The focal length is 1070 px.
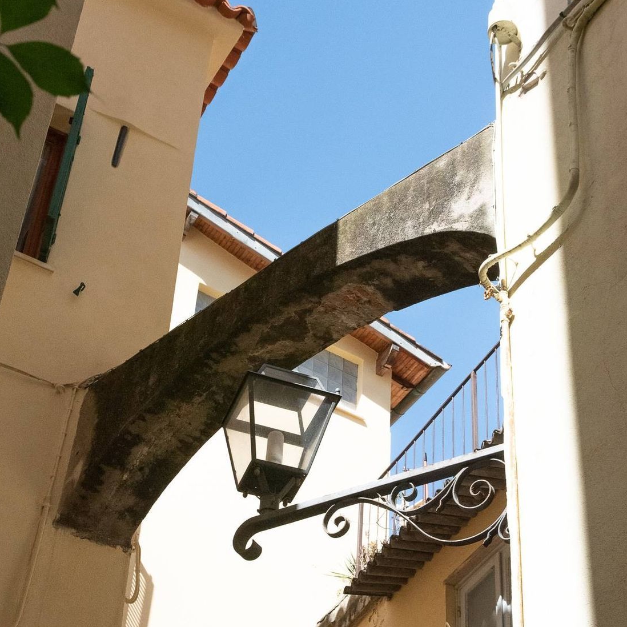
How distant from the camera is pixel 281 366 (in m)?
5.95

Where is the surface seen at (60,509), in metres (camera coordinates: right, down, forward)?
(-1.46, 1.13, 6.20)

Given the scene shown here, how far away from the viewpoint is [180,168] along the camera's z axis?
8.22 metres

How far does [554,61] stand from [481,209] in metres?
0.72

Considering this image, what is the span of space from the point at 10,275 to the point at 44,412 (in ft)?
2.87

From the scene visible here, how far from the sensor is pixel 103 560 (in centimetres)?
629

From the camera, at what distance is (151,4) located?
901cm

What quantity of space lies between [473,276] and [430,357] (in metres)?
9.69

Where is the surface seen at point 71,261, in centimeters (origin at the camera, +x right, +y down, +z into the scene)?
(-160, -34, 705)

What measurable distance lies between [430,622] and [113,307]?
340cm

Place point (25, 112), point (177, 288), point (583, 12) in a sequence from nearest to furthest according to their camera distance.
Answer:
point (25, 112) → point (583, 12) → point (177, 288)

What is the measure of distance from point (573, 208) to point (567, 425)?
0.90 m

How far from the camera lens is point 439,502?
15.3ft

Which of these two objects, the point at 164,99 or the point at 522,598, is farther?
the point at 164,99

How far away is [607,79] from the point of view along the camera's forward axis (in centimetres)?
421

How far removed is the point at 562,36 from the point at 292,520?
7.91ft

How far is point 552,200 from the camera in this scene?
422cm

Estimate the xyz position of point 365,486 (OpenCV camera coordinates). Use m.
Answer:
(0.22, 0.75, 4.65)

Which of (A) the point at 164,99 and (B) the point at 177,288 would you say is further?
(B) the point at 177,288

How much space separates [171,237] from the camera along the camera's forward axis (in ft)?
25.6

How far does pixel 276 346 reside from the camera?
580 cm

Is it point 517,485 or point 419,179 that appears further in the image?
point 419,179

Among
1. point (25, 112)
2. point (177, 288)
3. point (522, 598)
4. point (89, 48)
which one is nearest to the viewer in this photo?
point (25, 112)
